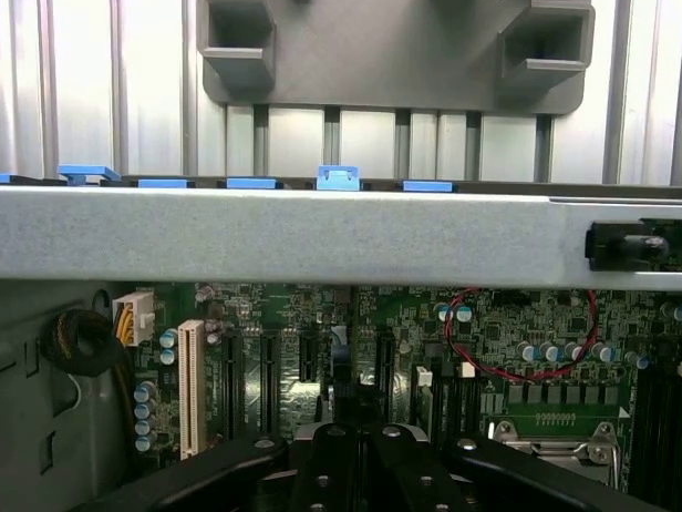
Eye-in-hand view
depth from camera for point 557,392 9.1 inches
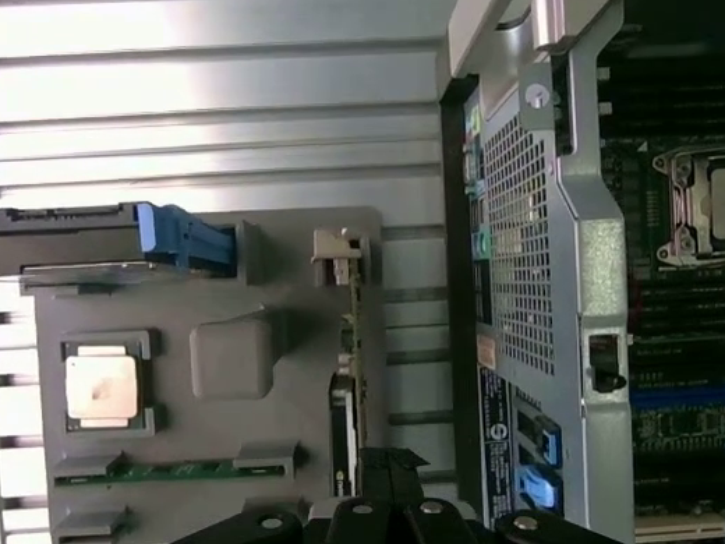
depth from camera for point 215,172 13.9 inches
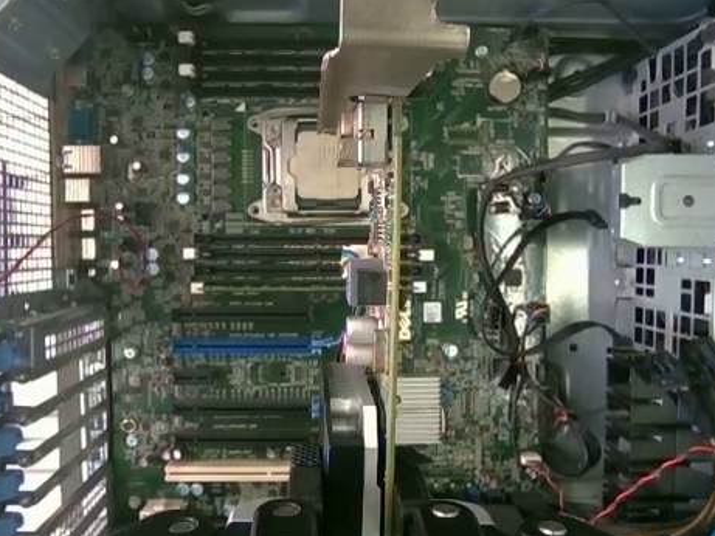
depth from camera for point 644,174 12.7 inches
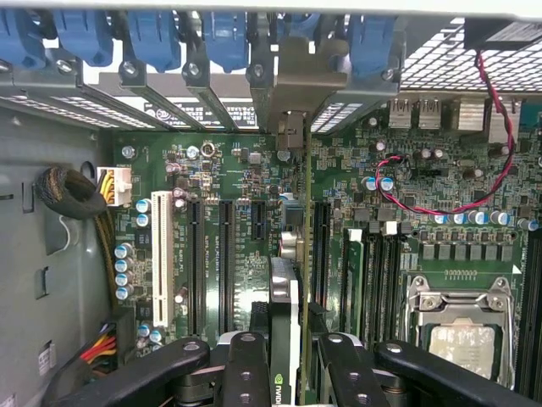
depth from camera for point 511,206 8.6 inches
